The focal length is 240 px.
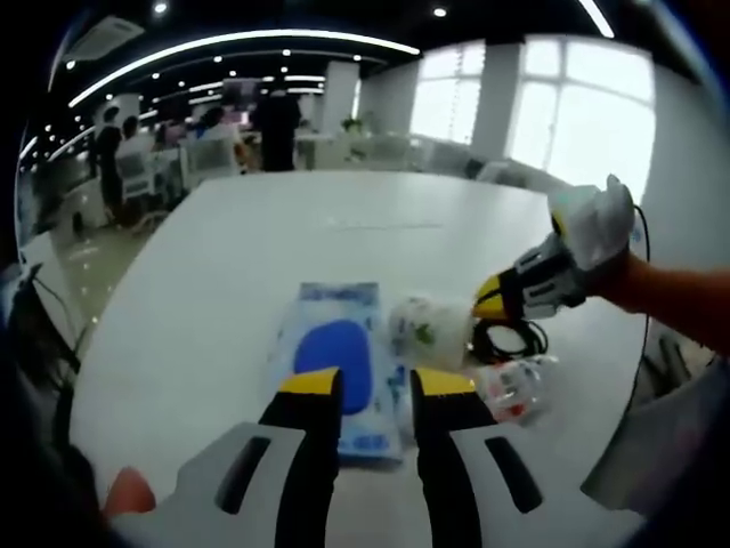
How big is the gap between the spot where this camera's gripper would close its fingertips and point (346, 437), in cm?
9.5

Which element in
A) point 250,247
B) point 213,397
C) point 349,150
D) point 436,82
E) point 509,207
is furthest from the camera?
point 436,82

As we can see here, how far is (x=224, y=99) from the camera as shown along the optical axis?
2.036m

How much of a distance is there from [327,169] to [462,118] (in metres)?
2.143

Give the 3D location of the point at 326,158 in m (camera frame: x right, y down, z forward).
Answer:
(-0.612, -1.400, 2.829)

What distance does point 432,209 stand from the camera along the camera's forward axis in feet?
2.246

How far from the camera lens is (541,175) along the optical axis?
204.0cm

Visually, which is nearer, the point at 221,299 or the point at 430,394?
the point at 430,394

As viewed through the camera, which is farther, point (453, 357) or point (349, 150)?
point (349, 150)

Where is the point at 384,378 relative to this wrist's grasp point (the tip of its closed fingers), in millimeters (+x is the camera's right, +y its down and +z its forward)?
(13, 59, 98)

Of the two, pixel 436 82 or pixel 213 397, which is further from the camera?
pixel 436 82

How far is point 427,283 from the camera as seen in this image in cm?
37.2

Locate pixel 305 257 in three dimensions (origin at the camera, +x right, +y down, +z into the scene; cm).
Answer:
(-11.6, -1.8, 39.4)

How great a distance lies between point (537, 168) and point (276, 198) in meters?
2.685

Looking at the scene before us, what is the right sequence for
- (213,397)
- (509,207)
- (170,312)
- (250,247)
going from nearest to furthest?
(213,397) → (170,312) → (250,247) → (509,207)

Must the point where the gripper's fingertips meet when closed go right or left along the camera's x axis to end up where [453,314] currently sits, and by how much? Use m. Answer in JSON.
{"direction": "right", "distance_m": 0.080}

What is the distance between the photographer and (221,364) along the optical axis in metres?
0.204

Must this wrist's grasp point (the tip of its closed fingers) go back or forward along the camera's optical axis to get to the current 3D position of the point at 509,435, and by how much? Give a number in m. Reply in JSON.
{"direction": "back", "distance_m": 0.070}

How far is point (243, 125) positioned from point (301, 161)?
102.3 cm

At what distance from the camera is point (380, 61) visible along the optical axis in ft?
13.209

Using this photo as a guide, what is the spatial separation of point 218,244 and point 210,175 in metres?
2.089

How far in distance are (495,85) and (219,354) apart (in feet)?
11.866

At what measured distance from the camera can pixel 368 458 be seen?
5.66 inches

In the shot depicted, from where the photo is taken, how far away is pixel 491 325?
30.2 cm

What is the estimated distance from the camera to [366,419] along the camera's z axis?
182 millimetres

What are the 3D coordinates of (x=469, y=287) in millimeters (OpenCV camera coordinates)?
(155, 31, 378)

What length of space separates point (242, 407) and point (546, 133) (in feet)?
9.983
